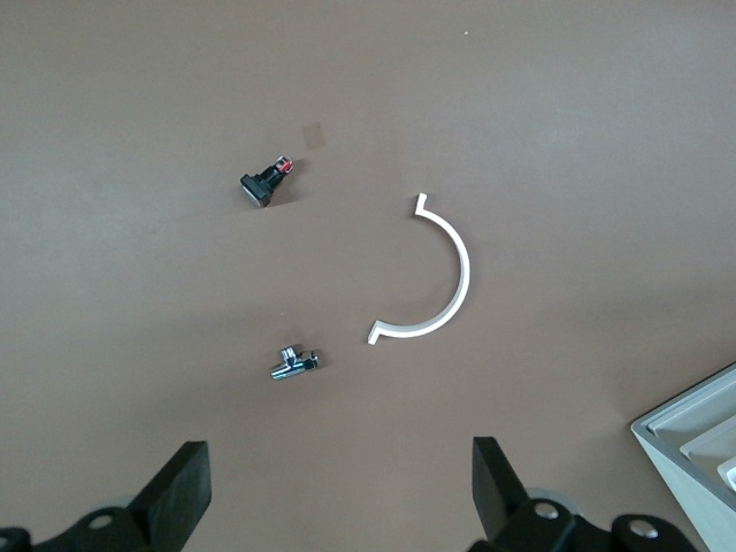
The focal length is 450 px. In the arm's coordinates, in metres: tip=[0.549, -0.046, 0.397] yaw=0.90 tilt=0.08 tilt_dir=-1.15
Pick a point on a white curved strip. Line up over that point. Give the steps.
White curved strip: pixel (382, 328)
Spot straight below the gripper: (374, 281)
Gap right in the picture ~ 0.009 m
Gap up in the picture ~ -0.055 m
Picture right, in the arm's axes = (cos(yaw), sin(yaw)) = (cos(0.90), sin(0.90)) = (0.622, 0.783)
Picture up, in the arm's axes = (-sin(yaw), cos(yaw)) = (-0.783, 0.622)
Move = gap right * picture right + gap up * picture up = 0.009 * (0.622, 0.783) + (-0.055) * (-0.783, 0.622) = (0.049, -0.027) m
Goal = tip + move = (0.549, -0.046) + (0.049, -0.027) = (0.598, -0.073) m
Distance to move = sqrt(0.049**2 + (-0.027)**2) = 0.056 m
Already lined up (within 0.02 m)? 0.056 >= 0.02, so no
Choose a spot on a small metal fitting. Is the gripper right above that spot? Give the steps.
Small metal fitting: pixel (294, 362)
Spot straight below the gripper: (374, 281)
Gap right in the picture ~ -0.102 m
Gap up in the picture ~ -0.100 m
Picture right, in the arm's axes = (cos(yaw), sin(yaw)) = (cos(0.90), sin(0.90)) = (0.622, 0.783)
Picture up, in the arm's axes = (-sin(yaw), cos(yaw)) = (-0.783, 0.622)
Move = gap right * picture right + gap up * picture up = -0.102 * (0.622, 0.783) + (-0.100) * (-0.783, 0.622) = (0.015, -0.142) m
Goal = tip + move = (0.549, -0.046) + (0.015, -0.142) = (0.564, -0.188) m
Distance to move = sqrt(0.015**2 + (-0.142)**2) = 0.143 m
Lined up (within 0.02 m)? 0.143 >= 0.02, so no
